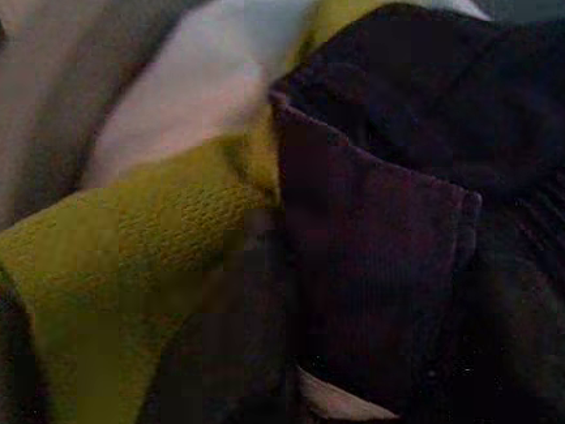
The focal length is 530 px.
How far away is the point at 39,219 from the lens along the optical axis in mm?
89

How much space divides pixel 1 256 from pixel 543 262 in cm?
8.7

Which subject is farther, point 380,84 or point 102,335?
point 380,84

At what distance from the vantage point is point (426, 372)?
0.250ft

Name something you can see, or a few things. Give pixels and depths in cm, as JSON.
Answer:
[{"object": "dark garment", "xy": [431, 157], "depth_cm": 10.1}]

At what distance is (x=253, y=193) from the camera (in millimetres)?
95

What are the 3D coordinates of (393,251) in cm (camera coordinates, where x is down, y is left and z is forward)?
(0.6, -1.6, 7.4)

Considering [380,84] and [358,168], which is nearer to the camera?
[358,168]

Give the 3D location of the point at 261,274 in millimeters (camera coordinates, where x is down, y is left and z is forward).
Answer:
(8, 3, 71)

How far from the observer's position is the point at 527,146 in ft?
0.339

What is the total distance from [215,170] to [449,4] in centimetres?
15.6

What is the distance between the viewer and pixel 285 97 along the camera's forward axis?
0.102 metres

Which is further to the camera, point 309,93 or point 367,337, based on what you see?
point 309,93

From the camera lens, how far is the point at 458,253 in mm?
73

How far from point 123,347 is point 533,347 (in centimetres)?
6.2

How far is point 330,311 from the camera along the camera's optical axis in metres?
0.078

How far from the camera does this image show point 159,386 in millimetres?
63
